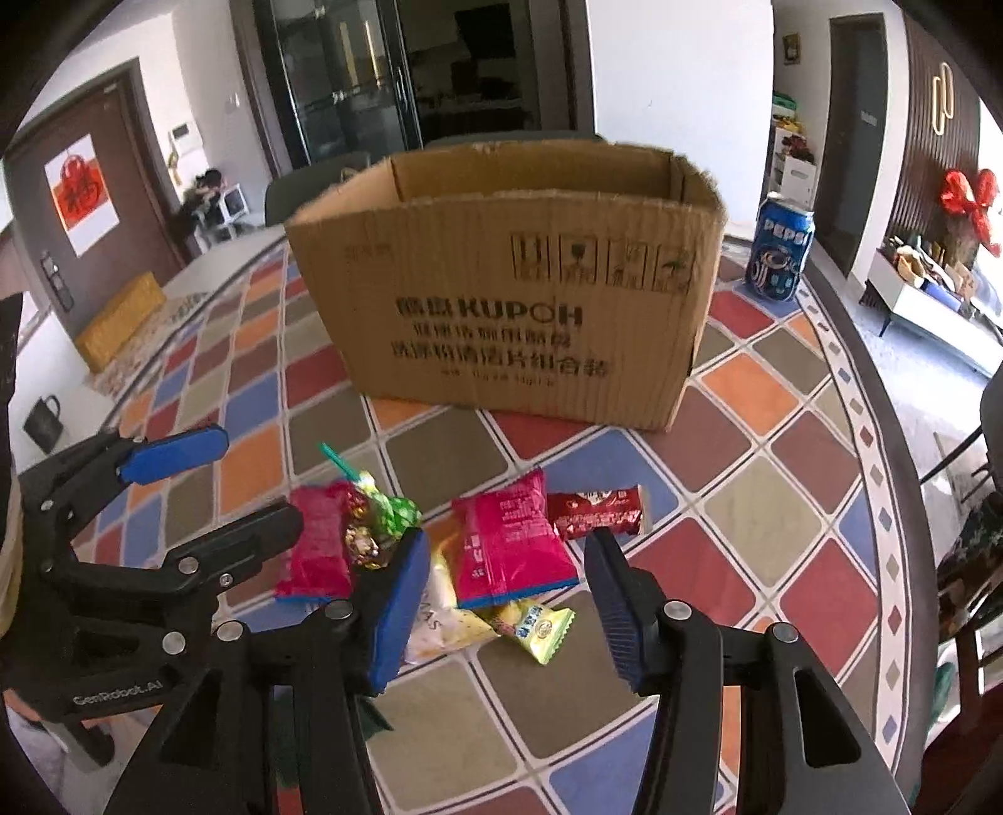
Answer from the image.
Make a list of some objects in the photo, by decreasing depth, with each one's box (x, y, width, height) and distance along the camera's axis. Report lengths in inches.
1. dark chair: [265, 151, 105, 75], 29.9 in
2. blue pepsi can: [745, 192, 70, 109], 10.5 in
3. green lollipop: [320, 443, 101, 98], 7.9 in
4. red candy bar: [547, 486, 96, 55], 7.6 in
5. pink snack packet: [446, 469, 133, 140], 6.8 in
6. cardboard box: [286, 141, 441, 288], 6.5 in
7. yellow green candy wrapper: [481, 600, 94, 65], 6.5 in

